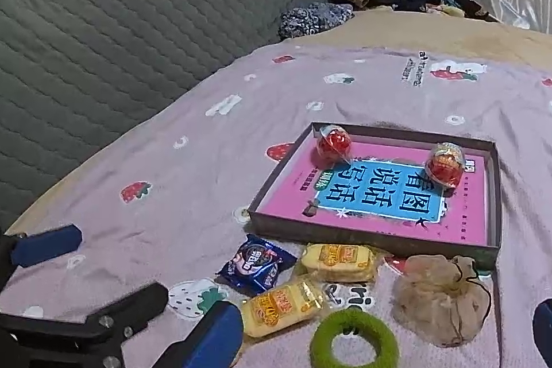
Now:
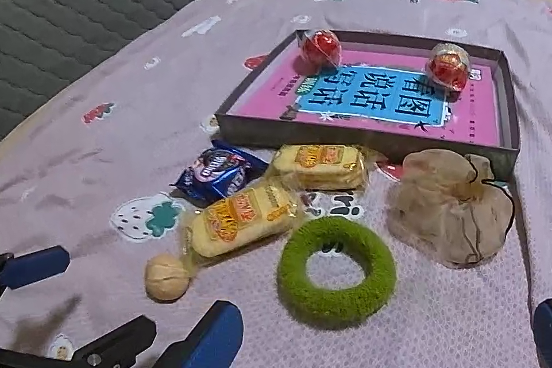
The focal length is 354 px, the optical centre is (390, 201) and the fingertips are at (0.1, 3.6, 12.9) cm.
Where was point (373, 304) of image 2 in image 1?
out of view
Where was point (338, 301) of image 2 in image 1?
out of view
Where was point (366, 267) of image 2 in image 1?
[376, 346]
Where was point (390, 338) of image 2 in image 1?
out of view
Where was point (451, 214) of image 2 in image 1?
[441, 307]
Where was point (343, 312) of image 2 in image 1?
out of view
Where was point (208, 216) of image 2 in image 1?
[254, 307]
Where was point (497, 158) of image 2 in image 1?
[482, 253]
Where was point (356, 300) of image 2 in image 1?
out of view
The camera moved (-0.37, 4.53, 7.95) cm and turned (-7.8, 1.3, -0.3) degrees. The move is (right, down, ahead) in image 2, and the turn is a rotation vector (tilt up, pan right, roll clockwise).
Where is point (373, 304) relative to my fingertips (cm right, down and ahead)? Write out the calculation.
Same point in image 1: out of view, so can't triangulate
Depth by eye ≈ 20.1 cm
Right of the camera ≈ -1.0 cm
Down from the camera ≈ 6.1 cm
From the fingertips = (right, down, depth) - fingertips = (-1.0, 6.1, 20.1) - (0.1, 3.6, 12.9) = (-1.1, 2.5, 7.2) cm
Between the fingers? no
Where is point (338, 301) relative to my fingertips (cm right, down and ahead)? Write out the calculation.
Same point in image 1: out of view, so can't triangulate
Depth by eye ≈ 19.6 cm
Right of the camera ≈ -3.0 cm
Down from the camera ≈ 5.8 cm
From the fingertips = (right, down, depth) - fingertips = (-3.0, 5.8, 19.6) - (0.1, 3.6, 12.9) = (-3.1, 2.2, 6.7) cm
Between the fingers? no
